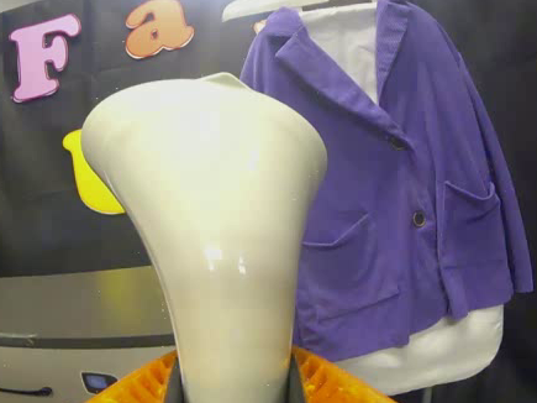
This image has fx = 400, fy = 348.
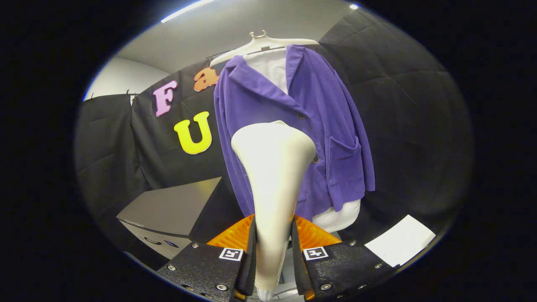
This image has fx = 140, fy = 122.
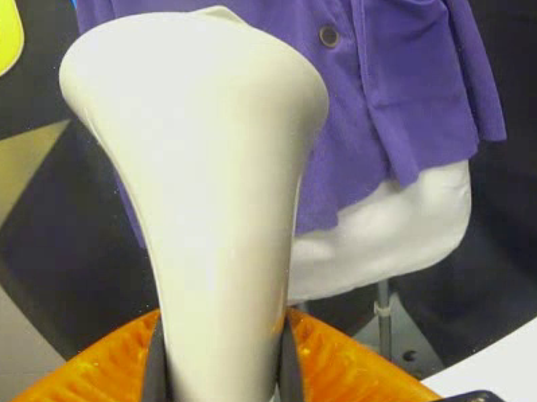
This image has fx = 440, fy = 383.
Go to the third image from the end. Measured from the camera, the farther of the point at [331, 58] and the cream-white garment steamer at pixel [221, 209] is the point at [331, 58].
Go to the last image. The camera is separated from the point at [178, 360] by 0.126 m.
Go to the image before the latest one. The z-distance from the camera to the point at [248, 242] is 0.080 m.
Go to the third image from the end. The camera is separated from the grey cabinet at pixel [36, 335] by 0.395 m.
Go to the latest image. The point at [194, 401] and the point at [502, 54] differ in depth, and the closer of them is the point at [194, 401].
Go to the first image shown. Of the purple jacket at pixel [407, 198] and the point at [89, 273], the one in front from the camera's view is the purple jacket at pixel [407, 198].
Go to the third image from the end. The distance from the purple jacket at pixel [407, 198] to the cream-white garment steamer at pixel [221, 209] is 0.487 m.
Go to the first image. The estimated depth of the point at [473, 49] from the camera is 1.091 m.
